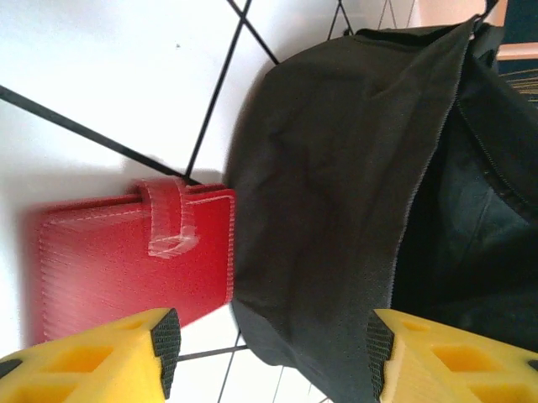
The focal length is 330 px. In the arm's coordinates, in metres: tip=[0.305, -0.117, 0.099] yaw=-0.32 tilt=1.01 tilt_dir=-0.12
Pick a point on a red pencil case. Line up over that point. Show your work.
Red pencil case: pixel (135, 260)
Going straight down, the gripper lands at: (113, 259)
Error right in the picture ≈ 0.009 m
Error up in the picture ≈ -0.004 m
Picture right, in the arm's axes = (cos(yaw), sin(yaw)) = (cos(-0.32), sin(-0.32)) = (0.949, -0.315)
Picture up, in the arm's axes = (-sin(yaw), cos(yaw)) = (0.315, 0.949)
Move = error right × picture right + error up × picture up = 0.009 × (0.949, -0.315) + (-0.004) × (0.315, 0.949) = (0.007, -0.007) m
Target = tip + move = (0.305, -0.117) + (0.007, -0.007) = (0.312, -0.124) m
Length of the move = √(0.007² + (-0.007)²) = 0.010 m
Lined up to begin with (within 0.02 m)? 0.010 < 0.02, so yes
